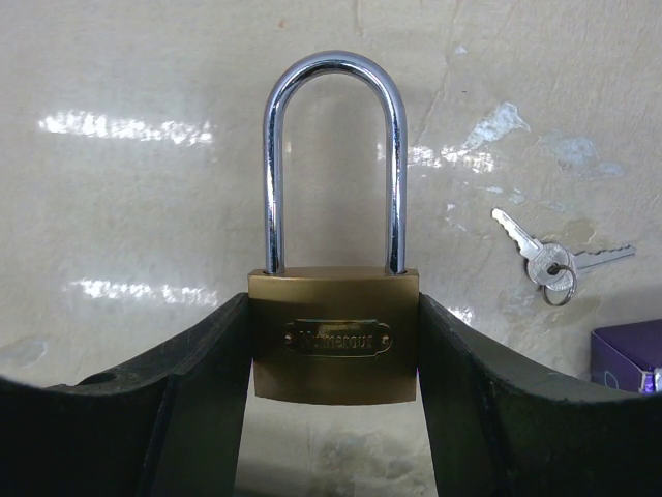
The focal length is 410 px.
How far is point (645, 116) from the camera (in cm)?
17.3
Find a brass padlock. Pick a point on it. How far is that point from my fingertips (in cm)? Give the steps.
Where the fingertips would meet: at (335, 303), depth ≈ 14.9 cm
Brass padlock: at (336, 326), depth ≈ 13.4 cm
Ahead = object depth − fingertip depth = 13.4 − 14.9 = -1.5 cm
Right of the fingertips ≈ 0.1 cm
Down from the fingertips ≈ 0.6 cm
Straight-line distance = √(ahead² + right² + down²) = √((-1.5)² + 0.1² + 0.6²) = 1.6 cm
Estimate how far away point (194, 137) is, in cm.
17.3
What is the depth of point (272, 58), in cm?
16.6
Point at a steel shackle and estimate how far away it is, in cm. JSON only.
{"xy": [323, 62], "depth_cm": 12.5}
